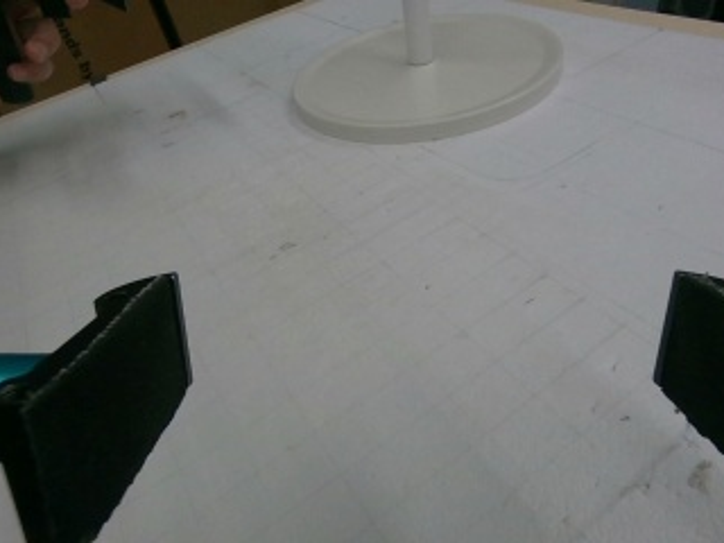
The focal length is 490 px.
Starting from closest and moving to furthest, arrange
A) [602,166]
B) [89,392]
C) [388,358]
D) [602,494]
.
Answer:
[89,392] < [602,494] < [388,358] < [602,166]

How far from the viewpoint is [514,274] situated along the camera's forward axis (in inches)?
8.44

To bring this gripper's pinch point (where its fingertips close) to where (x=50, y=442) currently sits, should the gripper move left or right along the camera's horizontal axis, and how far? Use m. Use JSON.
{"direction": "left", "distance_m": 0.046}

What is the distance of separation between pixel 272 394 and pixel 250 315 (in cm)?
4.7

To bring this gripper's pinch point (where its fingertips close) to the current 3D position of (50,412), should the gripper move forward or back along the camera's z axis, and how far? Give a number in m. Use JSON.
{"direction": "back", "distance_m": 0.056}

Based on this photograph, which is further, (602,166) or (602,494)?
(602,166)

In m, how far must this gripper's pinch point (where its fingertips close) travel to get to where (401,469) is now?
0.070

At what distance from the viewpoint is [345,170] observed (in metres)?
0.301

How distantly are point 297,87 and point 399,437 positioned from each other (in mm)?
311

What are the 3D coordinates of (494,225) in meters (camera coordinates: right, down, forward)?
(0.065, -0.023, 0.241)

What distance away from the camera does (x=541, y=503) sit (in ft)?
0.465

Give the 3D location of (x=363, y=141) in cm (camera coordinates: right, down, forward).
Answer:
(0.1, -8.6, 32.4)

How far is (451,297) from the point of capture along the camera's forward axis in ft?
0.694

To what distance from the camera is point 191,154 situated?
0.364 meters

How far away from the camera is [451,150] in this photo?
0.297 m

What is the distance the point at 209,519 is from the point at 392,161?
21.6 cm

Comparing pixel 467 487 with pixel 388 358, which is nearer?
pixel 467 487

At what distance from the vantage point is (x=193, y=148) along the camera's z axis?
0.372m

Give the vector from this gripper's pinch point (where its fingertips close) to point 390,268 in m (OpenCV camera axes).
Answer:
(0.003, -0.010, 0.118)

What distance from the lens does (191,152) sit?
0.366 metres

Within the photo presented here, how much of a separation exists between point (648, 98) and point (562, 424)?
23.9 centimetres

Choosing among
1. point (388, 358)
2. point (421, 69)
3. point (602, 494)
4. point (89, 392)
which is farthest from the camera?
point (421, 69)

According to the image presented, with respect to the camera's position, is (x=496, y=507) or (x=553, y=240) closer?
(x=496, y=507)

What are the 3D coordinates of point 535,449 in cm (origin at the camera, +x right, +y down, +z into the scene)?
(5.5, 5.7, 15.6)

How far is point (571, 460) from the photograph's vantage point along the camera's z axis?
15.1cm

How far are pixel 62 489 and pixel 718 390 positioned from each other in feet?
0.302

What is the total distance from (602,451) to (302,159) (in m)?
0.245
